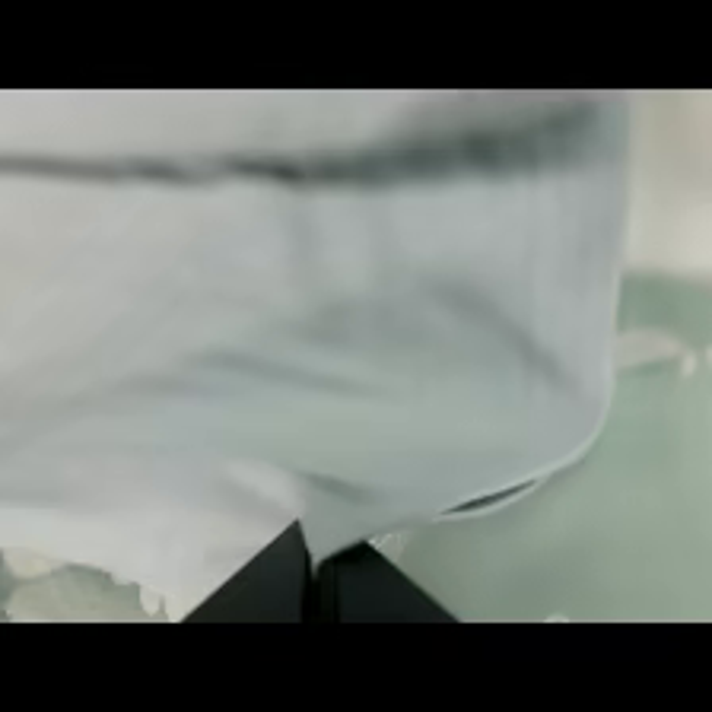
The surface at 510,561 and the surface at 627,465: which one is nearer to the camera?

the surface at 627,465

The surface at 510,545 and the surface at 634,135: which one is nearer to the camera?

the surface at 634,135

The surface at 637,573 and the surface at 643,300: which one is nearer to the camera?

the surface at 643,300

How far from the camera would you say the surface at 354,564 is (meters)? Round it.

0.16 m

